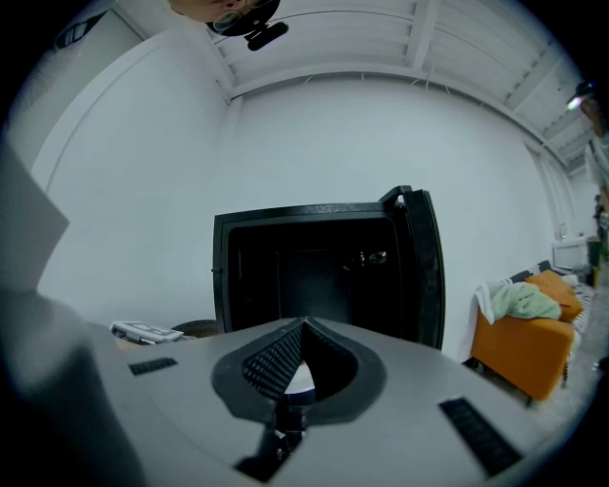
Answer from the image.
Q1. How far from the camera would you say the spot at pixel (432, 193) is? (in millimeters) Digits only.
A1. 726

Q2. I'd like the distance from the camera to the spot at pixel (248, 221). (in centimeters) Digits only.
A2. 25.4

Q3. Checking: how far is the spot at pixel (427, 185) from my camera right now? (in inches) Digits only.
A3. 28.9

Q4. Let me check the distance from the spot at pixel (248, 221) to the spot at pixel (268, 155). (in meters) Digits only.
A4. 0.902

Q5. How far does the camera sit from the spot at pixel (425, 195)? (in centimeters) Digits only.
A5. 18.7

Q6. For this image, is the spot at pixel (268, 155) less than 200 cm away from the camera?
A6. yes

